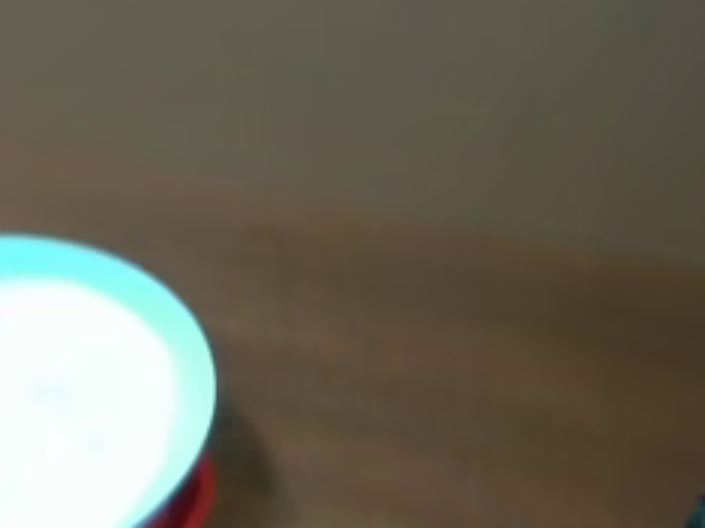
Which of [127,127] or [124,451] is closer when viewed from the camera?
[124,451]

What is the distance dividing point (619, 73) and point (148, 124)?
0.291 meters

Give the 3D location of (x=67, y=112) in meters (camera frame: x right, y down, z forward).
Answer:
(-0.190, -0.100, 0.624)

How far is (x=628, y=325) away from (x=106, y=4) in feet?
1.181

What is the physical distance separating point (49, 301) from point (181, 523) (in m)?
0.128

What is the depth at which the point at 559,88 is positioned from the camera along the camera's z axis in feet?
1.962

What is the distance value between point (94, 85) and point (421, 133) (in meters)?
0.212

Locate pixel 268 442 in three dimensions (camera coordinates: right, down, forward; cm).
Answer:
(-3.6, 7.4, 41.3)

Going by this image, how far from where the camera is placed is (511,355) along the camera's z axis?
512 millimetres

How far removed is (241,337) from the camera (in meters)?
0.478

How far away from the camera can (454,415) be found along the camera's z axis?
0.455 metres

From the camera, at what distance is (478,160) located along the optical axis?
0.621 metres

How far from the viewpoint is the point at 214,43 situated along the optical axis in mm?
596

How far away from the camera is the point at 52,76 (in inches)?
24.10

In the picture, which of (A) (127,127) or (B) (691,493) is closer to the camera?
(B) (691,493)

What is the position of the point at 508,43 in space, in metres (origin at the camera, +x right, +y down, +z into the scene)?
(0.090, -0.131, 0.587)

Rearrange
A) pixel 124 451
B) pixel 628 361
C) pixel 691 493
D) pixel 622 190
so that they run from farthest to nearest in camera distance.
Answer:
pixel 622 190 → pixel 628 361 → pixel 691 493 → pixel 124 451

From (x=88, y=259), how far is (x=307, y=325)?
122 mm

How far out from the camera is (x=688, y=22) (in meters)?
0.576

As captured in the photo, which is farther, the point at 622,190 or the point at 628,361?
the point at 622,190

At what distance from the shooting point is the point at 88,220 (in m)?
0.557

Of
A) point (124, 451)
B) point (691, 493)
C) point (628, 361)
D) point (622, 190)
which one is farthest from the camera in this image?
point (622, 190)

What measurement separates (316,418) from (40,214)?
224 millimetres
